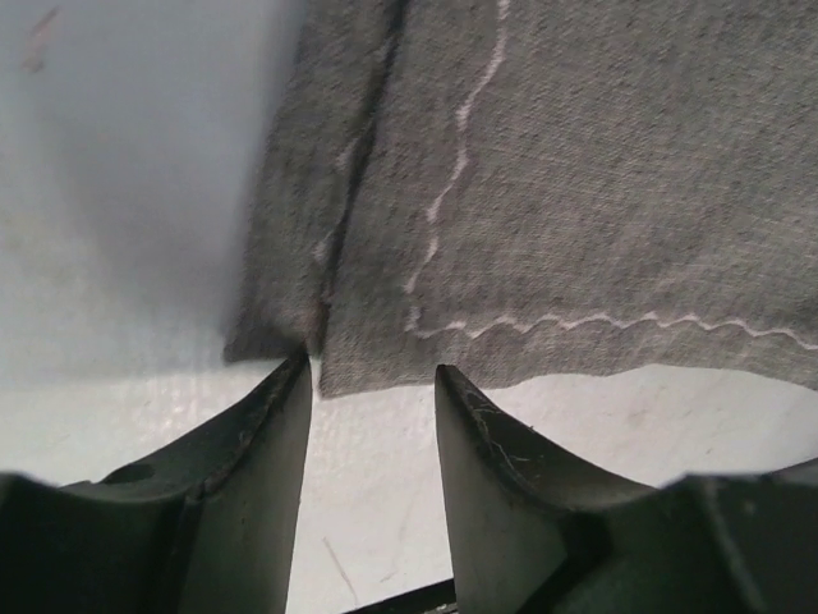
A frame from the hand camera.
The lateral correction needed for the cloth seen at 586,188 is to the right.
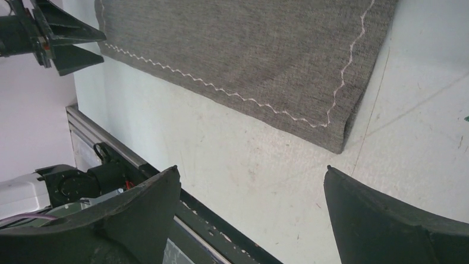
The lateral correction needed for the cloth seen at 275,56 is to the right.
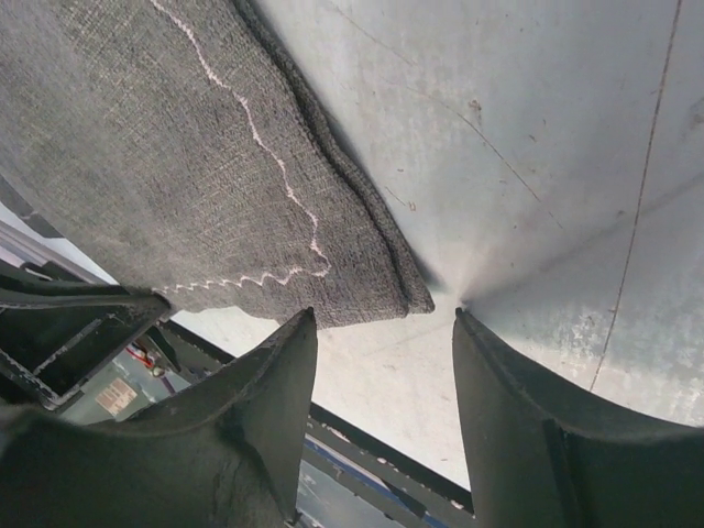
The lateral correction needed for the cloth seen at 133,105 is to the left.
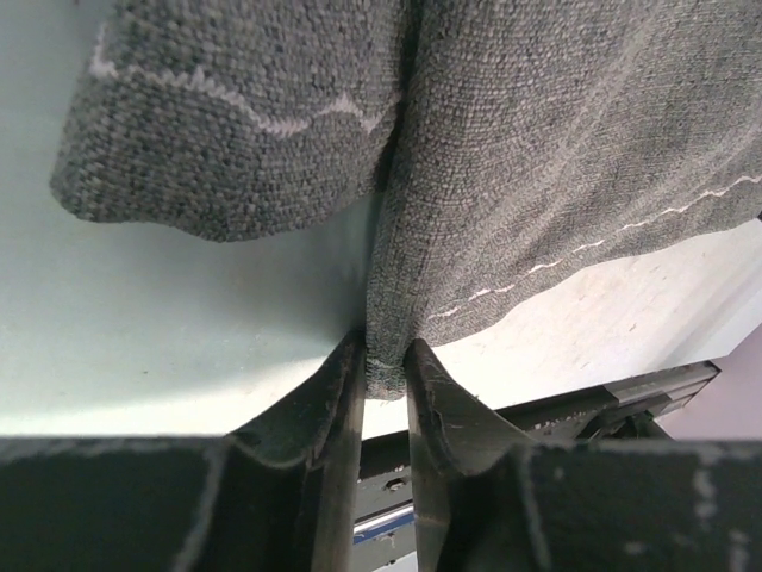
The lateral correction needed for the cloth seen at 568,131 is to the right.
